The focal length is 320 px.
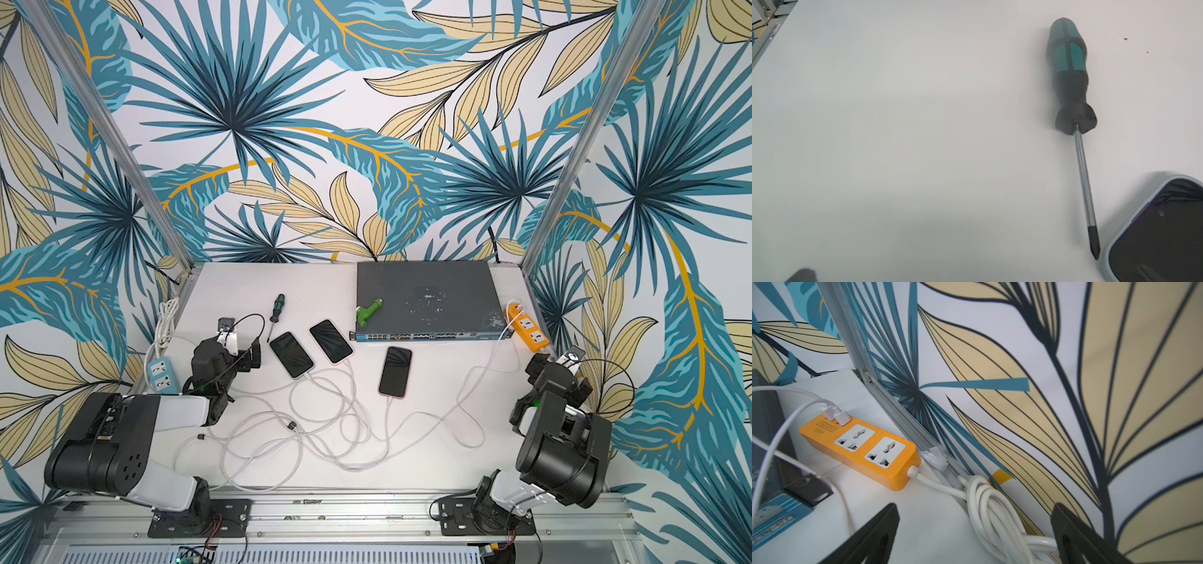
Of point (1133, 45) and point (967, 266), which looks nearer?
point (967, 266)

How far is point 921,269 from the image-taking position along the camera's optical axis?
18.4 centimetres

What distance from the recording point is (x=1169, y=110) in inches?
8.64

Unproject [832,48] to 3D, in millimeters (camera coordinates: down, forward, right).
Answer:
(-87, 309, -146)

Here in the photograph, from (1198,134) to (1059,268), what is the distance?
0.12m

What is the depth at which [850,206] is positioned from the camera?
21.0 centimetres

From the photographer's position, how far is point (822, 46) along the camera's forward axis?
0.31m

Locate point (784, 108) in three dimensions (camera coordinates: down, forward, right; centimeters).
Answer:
(-2.6, 26.9, -16.6)

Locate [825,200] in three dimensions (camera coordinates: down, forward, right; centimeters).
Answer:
(3.5, 21.5, -10.1)

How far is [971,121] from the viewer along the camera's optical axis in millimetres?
236

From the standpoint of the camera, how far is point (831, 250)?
19.6cm

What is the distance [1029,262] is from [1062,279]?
1.8cm

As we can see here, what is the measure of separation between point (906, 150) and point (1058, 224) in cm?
11.1

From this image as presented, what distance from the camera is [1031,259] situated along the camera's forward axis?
0.18 m

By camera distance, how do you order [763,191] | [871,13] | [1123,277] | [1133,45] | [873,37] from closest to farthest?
[1123,277] → [763,191] → [1133,45] → [873,37] → [871,13]

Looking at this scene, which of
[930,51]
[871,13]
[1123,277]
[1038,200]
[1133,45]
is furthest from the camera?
[871,13]

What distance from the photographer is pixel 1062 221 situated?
0.617ft

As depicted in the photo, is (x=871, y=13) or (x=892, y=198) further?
(x=871, y=13)

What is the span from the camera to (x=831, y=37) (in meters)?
0.32

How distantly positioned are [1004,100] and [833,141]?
0.13 m

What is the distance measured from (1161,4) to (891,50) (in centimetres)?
25.6

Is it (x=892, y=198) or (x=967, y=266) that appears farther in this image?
(x=892, y=198)

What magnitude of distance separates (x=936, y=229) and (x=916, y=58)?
152mm
